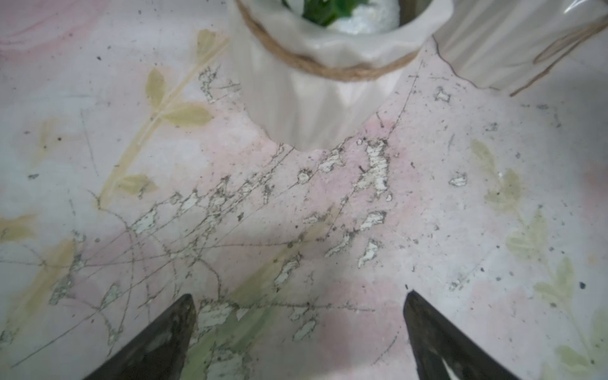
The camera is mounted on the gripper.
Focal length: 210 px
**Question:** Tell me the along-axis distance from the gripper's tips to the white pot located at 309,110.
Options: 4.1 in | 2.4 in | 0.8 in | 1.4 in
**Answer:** 1.4 in

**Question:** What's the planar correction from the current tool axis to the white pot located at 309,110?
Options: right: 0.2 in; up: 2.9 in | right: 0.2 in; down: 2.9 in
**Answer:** right: 0.2 in; up: 2.9 in

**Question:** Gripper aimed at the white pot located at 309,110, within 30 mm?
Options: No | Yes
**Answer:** No

